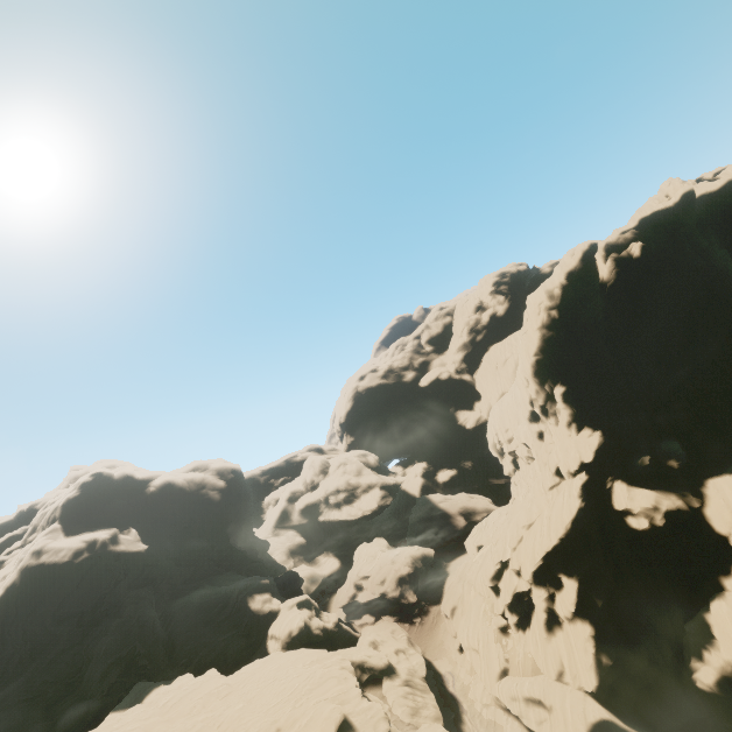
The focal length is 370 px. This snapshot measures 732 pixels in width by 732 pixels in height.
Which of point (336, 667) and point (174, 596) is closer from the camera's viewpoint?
point (336, 667)

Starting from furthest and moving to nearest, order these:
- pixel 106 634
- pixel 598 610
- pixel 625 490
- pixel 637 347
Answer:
1. pixel 106 634
2. pixel 637 347
3. pixel 625 490
4. pixel 598 610

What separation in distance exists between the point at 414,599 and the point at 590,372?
148ft

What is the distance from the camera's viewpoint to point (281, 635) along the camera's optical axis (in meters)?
46.8

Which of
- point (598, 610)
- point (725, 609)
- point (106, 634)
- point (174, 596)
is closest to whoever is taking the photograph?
point (725, 609)

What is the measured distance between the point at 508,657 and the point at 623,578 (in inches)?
636

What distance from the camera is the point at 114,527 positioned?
5695 centimetres

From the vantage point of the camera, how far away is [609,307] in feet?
122

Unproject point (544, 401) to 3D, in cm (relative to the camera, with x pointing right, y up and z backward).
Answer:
(2071, -418, -4335)

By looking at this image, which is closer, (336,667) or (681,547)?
(681,547)

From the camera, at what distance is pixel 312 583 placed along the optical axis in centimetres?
7755

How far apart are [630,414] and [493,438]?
97.8ft

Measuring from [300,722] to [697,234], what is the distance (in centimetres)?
5898

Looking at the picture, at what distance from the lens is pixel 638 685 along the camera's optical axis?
30.1 meters

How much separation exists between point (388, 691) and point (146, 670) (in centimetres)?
2830

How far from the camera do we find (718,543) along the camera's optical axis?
29.4m

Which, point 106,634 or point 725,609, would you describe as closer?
point 725,609

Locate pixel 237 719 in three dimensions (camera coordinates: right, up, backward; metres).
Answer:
(-10.80, -29.67, -31.12)

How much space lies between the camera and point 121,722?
32778 millimetres

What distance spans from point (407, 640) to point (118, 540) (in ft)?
140

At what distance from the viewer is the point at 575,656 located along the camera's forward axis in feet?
108

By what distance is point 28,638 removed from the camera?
4232cm

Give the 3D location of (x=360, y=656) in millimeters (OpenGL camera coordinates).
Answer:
(-621, -33172, -42419)
